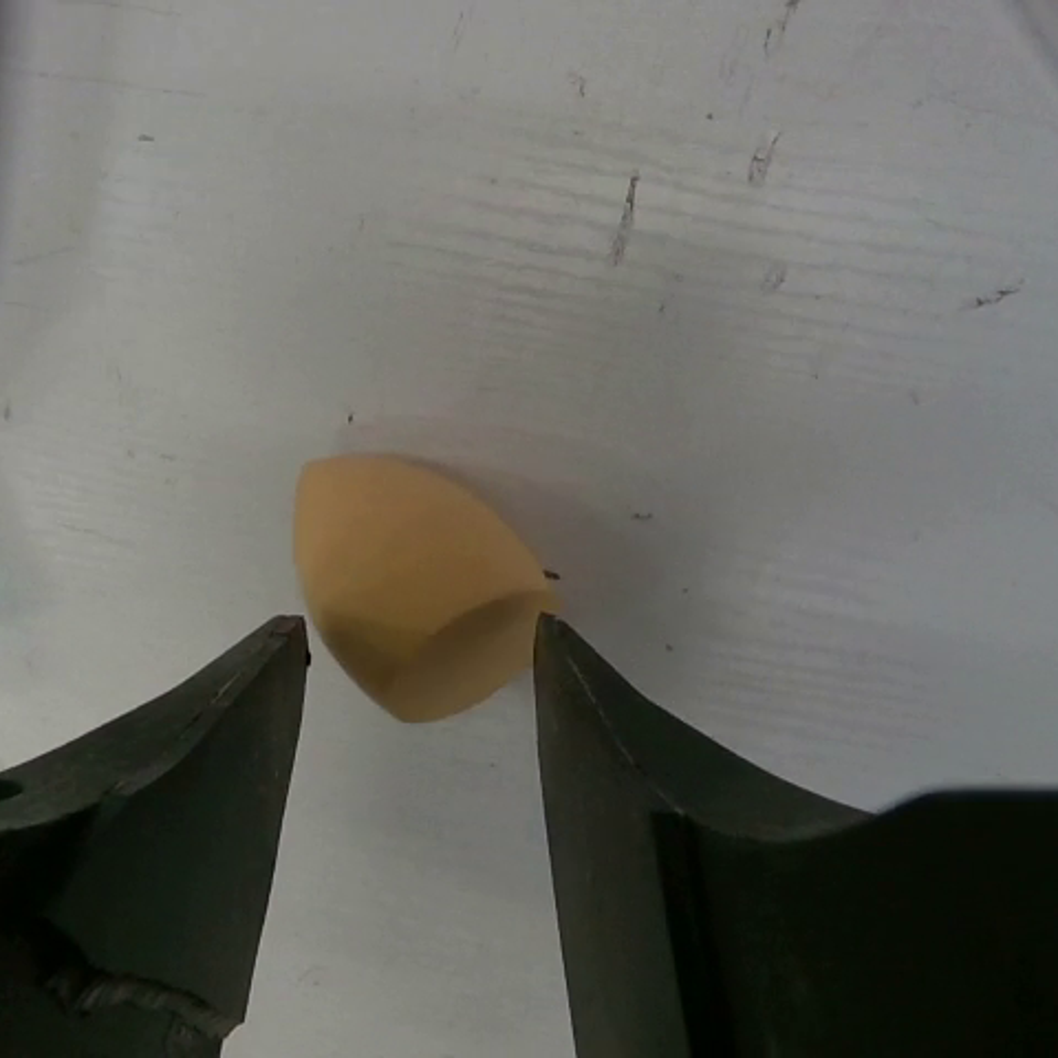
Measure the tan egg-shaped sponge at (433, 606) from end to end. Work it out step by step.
True span ≈ 5.4 cm
Opposite edges: (303, 476), (507, 680)
Span in the image = √((507 - 303)² + (680 - 476)²) = 288 px
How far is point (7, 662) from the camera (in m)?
0.213
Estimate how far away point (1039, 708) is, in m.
0.162
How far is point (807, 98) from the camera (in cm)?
14.6
